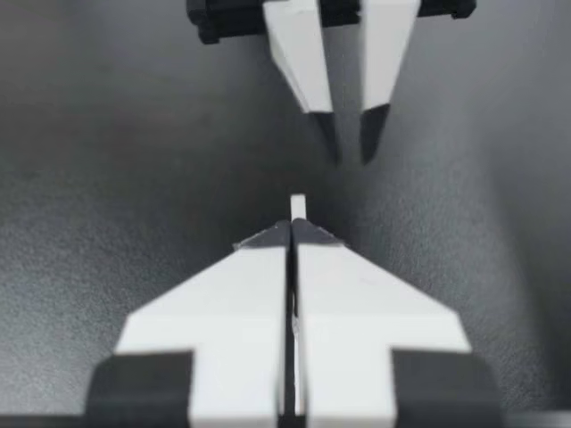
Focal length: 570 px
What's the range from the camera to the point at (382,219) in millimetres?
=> ~341 millimeters
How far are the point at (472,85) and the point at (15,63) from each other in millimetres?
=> ~347 millimeters
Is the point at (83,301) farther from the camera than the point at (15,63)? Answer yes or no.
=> no
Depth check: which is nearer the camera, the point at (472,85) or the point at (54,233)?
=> the point at (54,233)
